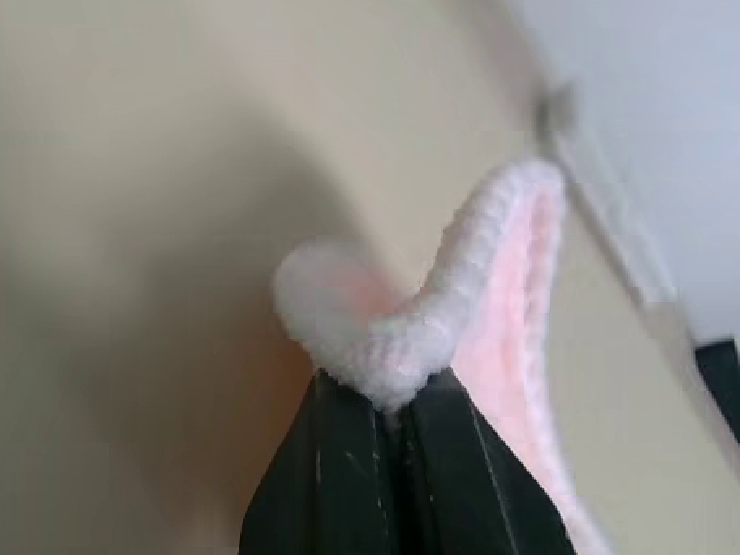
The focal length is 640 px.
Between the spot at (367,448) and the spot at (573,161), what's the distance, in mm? 465 millimeters
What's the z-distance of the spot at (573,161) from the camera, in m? 0.495 meters
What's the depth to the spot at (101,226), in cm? 11.3 centimeters
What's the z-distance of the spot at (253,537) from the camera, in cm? 6.0 centimeters
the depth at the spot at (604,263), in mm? 526 millimeters
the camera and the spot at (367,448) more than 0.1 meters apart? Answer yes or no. No
